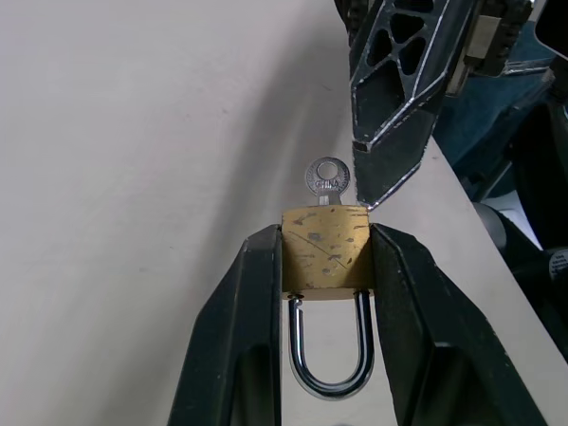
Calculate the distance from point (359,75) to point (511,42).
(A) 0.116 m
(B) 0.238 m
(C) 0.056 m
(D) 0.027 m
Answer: C
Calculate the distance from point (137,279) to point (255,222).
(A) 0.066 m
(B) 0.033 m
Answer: A
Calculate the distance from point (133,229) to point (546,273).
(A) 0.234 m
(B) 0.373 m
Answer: B
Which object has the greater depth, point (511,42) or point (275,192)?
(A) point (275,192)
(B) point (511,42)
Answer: A
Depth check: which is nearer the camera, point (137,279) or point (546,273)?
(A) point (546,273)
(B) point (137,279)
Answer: B
